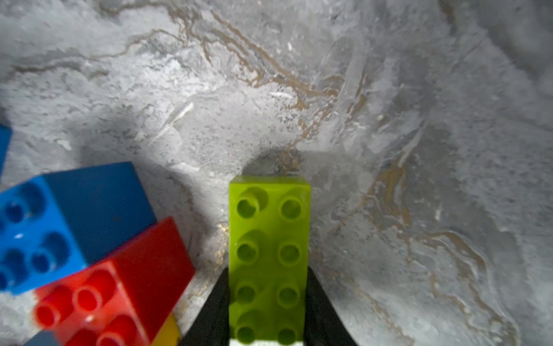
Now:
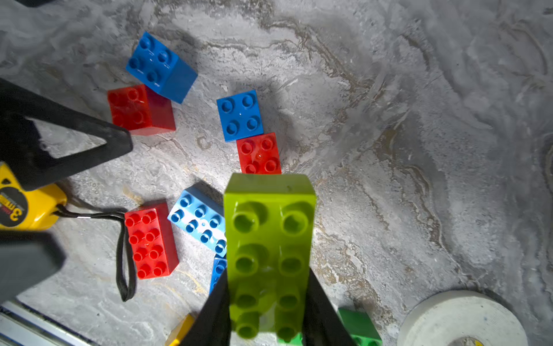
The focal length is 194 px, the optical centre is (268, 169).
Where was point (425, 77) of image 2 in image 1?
[451, 51]
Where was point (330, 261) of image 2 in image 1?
out of view
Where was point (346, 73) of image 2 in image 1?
[284, 73]
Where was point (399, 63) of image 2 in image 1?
[391, 31]
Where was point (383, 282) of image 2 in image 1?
out of view
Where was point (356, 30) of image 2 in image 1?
out of view
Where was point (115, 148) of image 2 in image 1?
moved
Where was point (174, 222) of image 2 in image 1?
out of view
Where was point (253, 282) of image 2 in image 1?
moved
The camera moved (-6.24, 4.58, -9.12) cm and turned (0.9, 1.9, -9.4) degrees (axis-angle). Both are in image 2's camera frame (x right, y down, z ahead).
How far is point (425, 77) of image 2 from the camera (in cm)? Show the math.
In image 1: (451, 51)
Lens distortion: small, but non-square pixels can throw off triangulation
Depth ≈ 18.0 cm
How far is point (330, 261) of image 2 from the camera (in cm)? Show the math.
In image 1: out of view, so can't triangulate
Depth ≈ 20.1 cm
